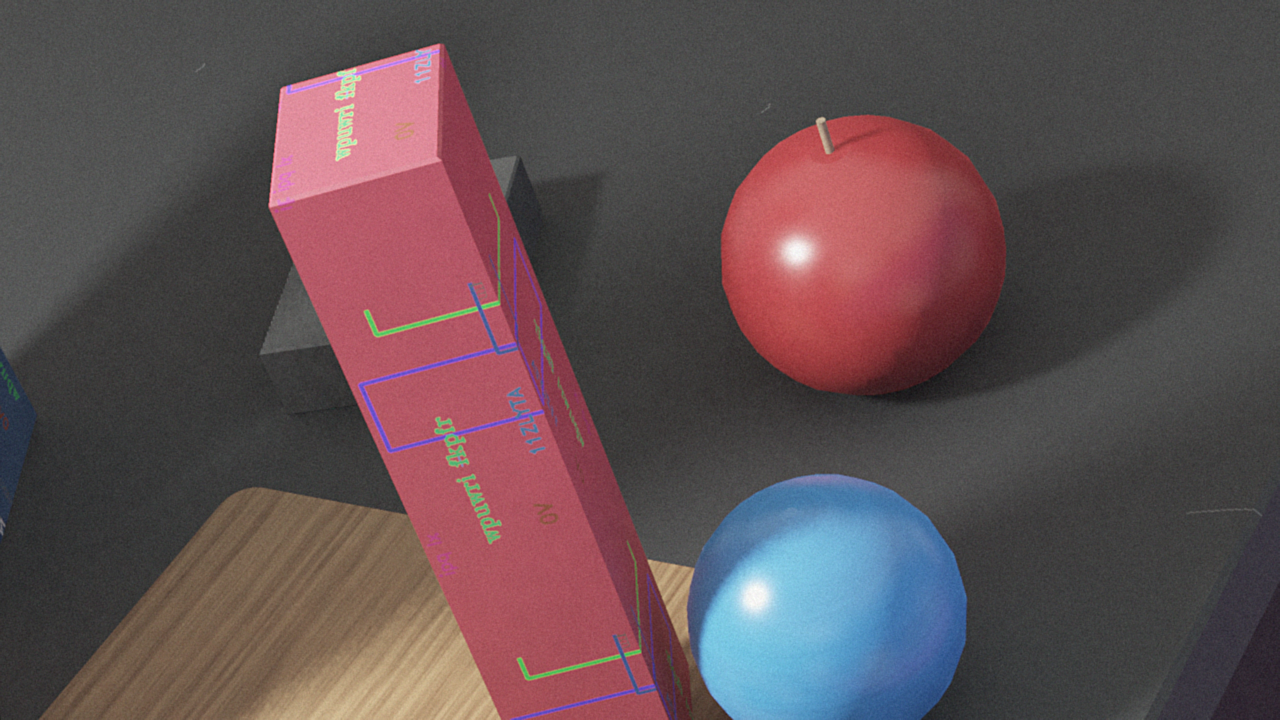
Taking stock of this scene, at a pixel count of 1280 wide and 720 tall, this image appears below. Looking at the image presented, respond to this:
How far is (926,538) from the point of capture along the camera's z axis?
2.363 feet

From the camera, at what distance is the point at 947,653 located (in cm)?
71.8

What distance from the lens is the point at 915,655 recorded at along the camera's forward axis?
0.709 meters

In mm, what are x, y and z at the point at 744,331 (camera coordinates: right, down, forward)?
(28, -8, 838)

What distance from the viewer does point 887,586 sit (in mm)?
706

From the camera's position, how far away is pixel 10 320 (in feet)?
3.319

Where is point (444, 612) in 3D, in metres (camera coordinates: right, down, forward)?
(-0.053, 0.068, 0.830)

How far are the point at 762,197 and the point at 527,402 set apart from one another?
16.7 cm

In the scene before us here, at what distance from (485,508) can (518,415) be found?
28 mm

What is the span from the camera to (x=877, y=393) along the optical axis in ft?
2.743

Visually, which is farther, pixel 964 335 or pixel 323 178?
pixel 964 335

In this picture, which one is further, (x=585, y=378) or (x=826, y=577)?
(x=585, y=378)

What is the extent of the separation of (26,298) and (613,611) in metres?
0.373

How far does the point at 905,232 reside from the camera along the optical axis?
805 mm

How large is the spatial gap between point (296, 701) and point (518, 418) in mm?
176

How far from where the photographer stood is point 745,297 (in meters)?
0.825
